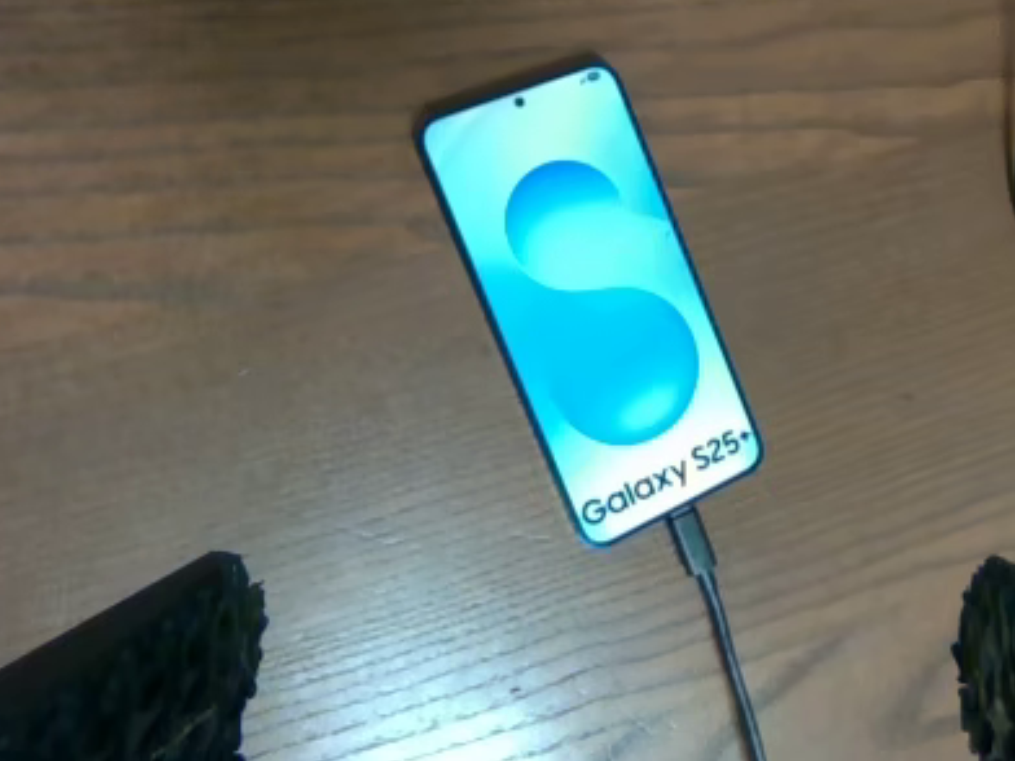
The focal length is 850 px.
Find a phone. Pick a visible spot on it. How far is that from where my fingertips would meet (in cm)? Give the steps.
Where the fingertips would meet: pixel (609, 603), depth ≈ 9.5 cm
Phone: pixel (534, 146), depth ≈ 28.7 cm
Forward = object depth - fingertip depth = 28.7 - 9.5 = 19.2 cm
Right of the fingertips ≈ -2.7 cm
Down from the fingertips ≈ -8.8 cm
Straight-line distance = √(forward² + right² + down²) = √(19.2² + (-2.7)² + (-8.8)²) = 21.3 cm
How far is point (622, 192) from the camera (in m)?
0.296
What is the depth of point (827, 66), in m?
0.335
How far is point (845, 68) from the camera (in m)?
0.338
